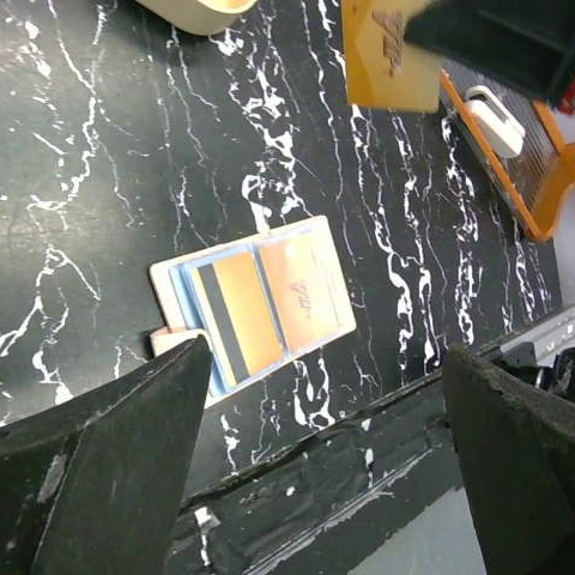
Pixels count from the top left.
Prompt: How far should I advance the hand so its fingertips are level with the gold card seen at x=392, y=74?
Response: about 0.173m

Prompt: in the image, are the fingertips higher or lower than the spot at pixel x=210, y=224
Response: lower

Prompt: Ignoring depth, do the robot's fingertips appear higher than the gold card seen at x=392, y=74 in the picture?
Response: no

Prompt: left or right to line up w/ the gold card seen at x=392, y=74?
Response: right

